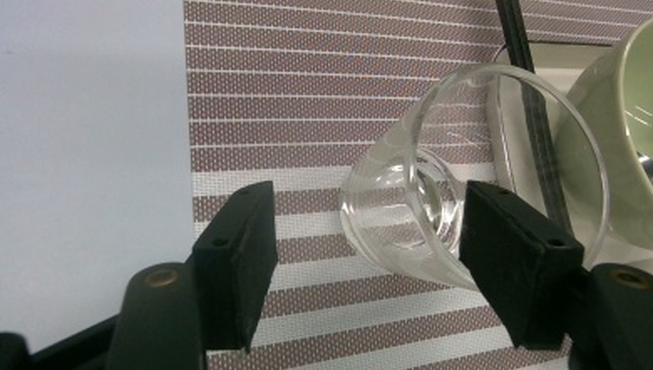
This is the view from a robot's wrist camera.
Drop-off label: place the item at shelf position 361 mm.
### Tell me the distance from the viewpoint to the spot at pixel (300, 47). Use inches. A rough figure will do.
Approximately 8 inches.

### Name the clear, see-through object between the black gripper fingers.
It is a clear drinking glass.

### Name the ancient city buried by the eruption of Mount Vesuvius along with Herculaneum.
Pompeii

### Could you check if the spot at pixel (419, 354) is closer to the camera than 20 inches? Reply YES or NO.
YES.

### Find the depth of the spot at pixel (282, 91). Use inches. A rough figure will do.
Approximately 7 inches.

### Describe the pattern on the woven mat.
The mat has brownish and white stripes of varying widths.

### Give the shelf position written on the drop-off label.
361 mm

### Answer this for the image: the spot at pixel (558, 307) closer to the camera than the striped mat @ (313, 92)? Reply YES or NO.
YES.

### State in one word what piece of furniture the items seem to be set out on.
Table

